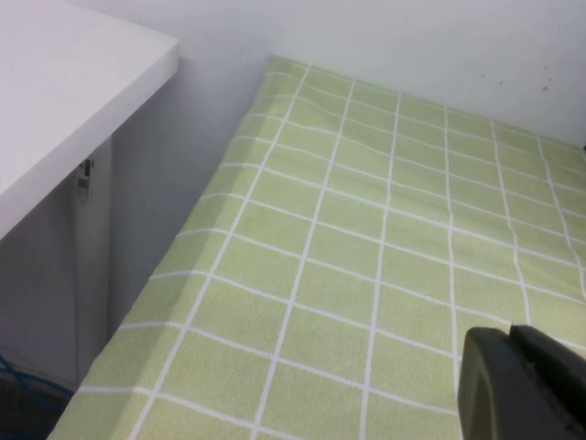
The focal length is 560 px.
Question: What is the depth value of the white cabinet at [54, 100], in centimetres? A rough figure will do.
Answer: 45 centimetres

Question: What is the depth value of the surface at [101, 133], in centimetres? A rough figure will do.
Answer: 48 centimetres

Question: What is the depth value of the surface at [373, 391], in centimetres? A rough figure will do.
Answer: 28 centimetres

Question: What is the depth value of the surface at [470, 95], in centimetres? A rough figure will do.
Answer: 60 centimetres

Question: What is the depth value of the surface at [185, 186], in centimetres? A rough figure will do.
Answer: 73 centimetres

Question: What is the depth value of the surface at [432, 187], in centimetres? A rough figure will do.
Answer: 46 centimetres

